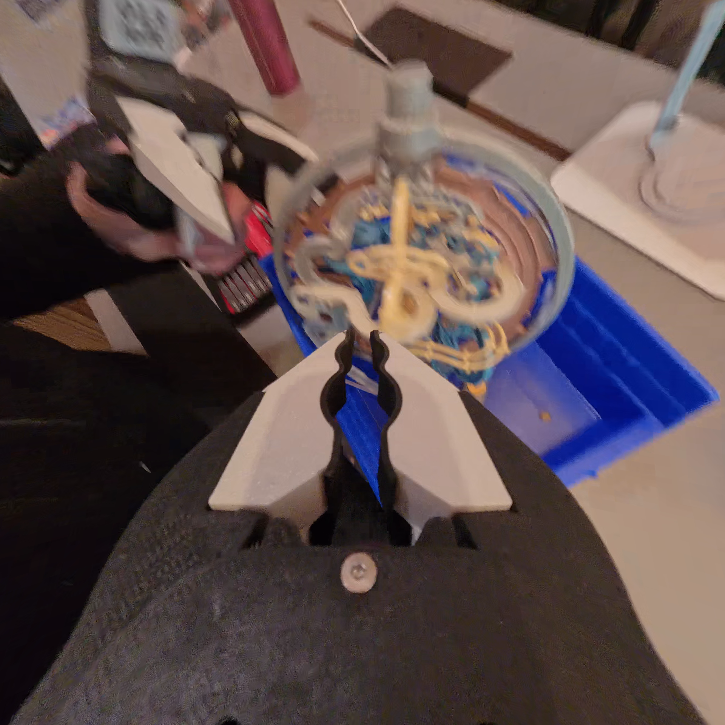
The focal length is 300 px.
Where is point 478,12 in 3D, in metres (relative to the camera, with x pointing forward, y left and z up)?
(0.468, -0.179, 0.539)

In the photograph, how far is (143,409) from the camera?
25.9 cm

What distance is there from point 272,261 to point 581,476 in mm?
320

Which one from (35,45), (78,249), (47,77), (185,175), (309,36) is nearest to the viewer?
(185,175)

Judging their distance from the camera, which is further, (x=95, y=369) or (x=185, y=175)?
(x=95, y=369)

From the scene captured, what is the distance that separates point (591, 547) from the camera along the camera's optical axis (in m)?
0.057

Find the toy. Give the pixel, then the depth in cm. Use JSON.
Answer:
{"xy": [423, 267], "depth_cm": 15.4}

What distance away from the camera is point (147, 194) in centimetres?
16.8

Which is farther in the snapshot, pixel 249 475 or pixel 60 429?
pixel 60 429

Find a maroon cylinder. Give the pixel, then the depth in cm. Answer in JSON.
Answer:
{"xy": [267, 51], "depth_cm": 45.0}

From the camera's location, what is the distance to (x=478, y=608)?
45 mm

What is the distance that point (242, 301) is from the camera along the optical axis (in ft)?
1.286

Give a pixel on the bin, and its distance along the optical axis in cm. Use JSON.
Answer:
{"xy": [627, 372], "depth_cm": 23.2}

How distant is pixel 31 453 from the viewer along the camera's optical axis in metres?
0.172

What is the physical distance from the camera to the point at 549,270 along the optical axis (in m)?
0.169

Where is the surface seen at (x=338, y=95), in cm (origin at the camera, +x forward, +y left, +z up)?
(47.8, 3.7, 42.0)

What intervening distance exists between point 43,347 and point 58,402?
6.4 cm

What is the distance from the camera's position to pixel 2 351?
0.207m

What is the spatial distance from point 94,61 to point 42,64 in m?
1.489

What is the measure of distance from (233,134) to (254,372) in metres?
0.224
